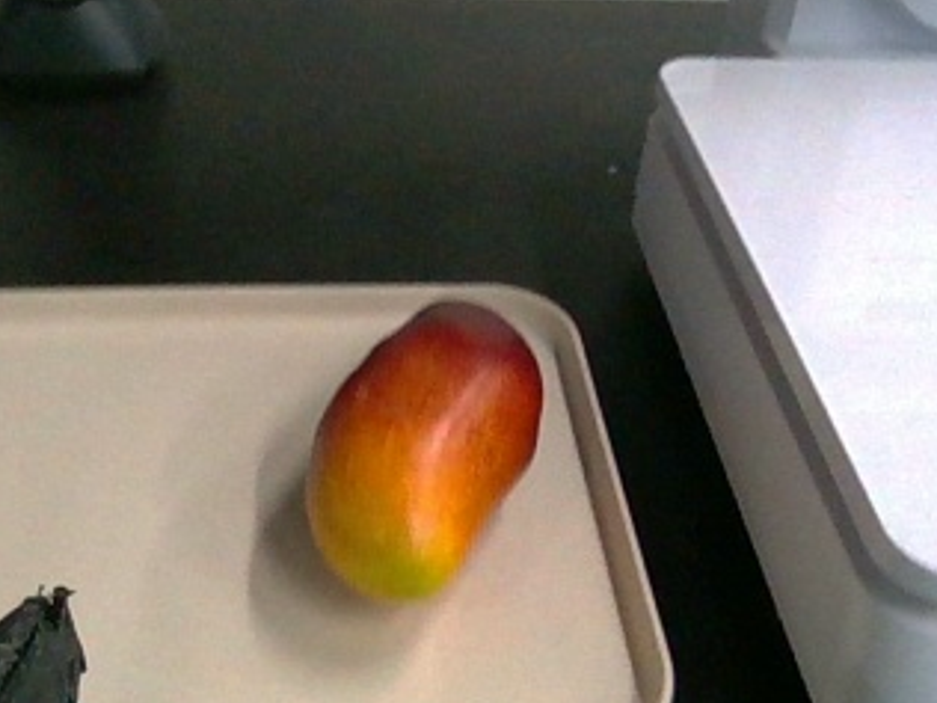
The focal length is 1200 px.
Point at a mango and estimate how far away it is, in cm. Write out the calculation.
Location: (428, 431)
Endpoints: (339, 393), (502, 500)
Apparent span = √((502 - 339)² + (500 - 393)²) = 195 px
Real span ≈ 6.0 cm
Depth = focal length × real span / apparent span = 1200 × 6.0 / 195 = 36.9 cm
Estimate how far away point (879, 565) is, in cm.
29.0
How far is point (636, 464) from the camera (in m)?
0.424
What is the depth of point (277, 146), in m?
0.609
